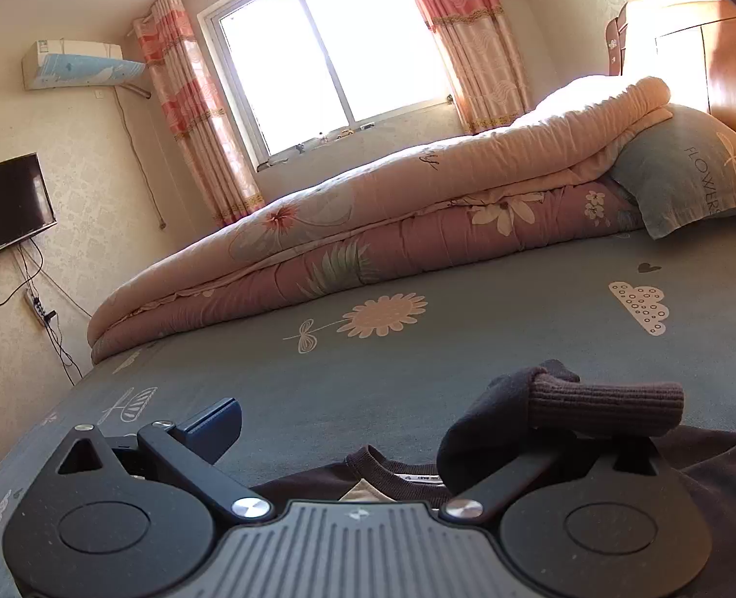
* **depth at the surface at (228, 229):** 0.81m
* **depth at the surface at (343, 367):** 0.48m
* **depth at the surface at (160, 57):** 1.87m
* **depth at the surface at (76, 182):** 1.50m
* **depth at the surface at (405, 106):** 2.01m
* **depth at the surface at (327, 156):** 2.19m
